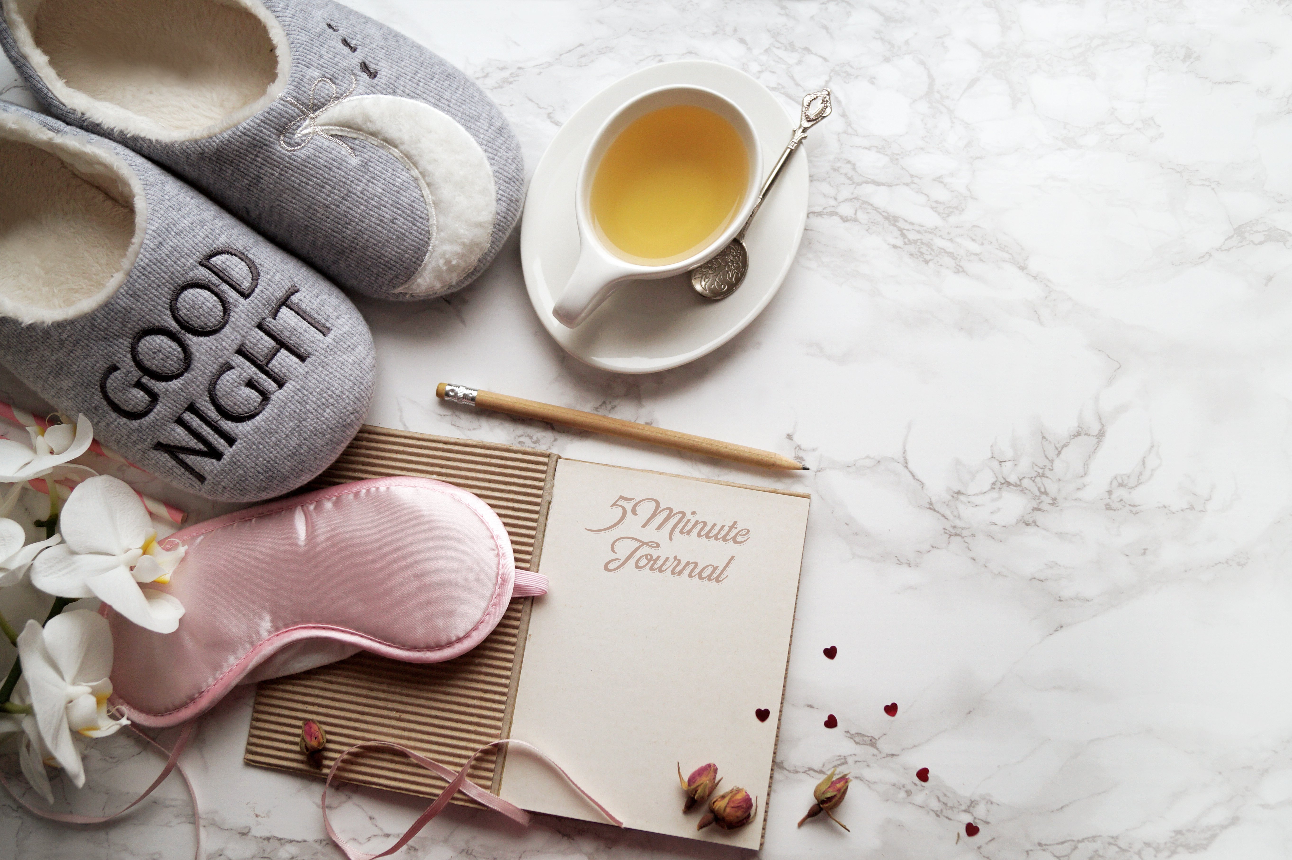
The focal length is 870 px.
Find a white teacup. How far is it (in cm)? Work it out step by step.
Pixel: (603, 257)
Opposite edges: (562, 322), (722, 97)
Size in the image = √((722 - 562)² + (322 - 97)²) = 276 px
Actual size ≈ 12.6 cm
Depth = focal length × actual size / size in the image = 870 × 12.6 / 276 = 39.7 cm
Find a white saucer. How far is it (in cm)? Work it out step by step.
Pixel: (666, 301)
Opposite edges: (575, 355), (764, 87)
Size in the image = √((764 - 575)² + (355 - 87)²) = 328 px
Actual size ≈ 16.3 cm
Depth = focal length × actual size / size in the image = 870 × 16.3 / 328 = 43.2 cm
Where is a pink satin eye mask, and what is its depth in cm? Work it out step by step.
Pixel: (320, 590)
Opposite edges: (115, 652), (507, 536)
Size in the image = √((507 - 115)² + (652 - 536)²) = 409 px
Actual size ≈ 20.0 cm
Depth = focal length × actual size / size in the image = 870 × 20.0 / 409 = 42.5 cm
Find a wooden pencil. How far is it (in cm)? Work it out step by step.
Pixel: (614, 426)
Opposite edges: (436, 387), (805, 468)
Size in the image = √((805 - 436)² + (468 - 387)²) = 378 px
Actual size ≈ 19.2 cm
Depth = focal length × actual size / size in the image = 870 × 19.2 / 378 = 44.2 cm
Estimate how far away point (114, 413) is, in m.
0.40
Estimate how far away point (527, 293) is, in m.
0.45
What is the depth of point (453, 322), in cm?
45.4
